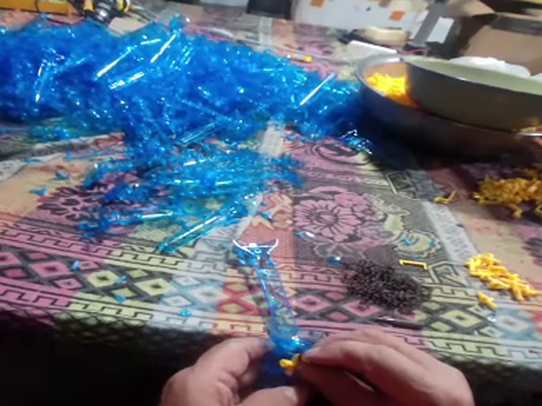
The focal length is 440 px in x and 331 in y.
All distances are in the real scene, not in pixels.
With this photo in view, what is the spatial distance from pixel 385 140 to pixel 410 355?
0.536 metres

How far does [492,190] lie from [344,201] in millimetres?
236

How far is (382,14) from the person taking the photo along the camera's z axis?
7.733 feet

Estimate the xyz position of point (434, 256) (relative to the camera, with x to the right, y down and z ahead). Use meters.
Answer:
(0.174, 0.080, 0.490)

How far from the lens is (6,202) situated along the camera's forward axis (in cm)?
42.8

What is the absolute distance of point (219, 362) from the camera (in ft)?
0.757

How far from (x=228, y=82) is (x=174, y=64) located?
0.092 m

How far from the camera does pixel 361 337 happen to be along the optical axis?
0.818ft

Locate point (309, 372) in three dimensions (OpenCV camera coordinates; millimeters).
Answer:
(22, 132, 249)

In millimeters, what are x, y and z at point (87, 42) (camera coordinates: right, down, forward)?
(-290, -333, 681)

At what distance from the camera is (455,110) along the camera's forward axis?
637 millimetres

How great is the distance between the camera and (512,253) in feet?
1.734

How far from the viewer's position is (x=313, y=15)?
226.5 cm

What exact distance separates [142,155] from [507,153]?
23.91 inches

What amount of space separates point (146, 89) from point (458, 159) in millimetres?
499

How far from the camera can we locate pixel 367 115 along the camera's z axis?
732 mm

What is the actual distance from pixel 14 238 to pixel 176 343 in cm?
20.5

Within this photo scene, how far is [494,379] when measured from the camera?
0.370 metres
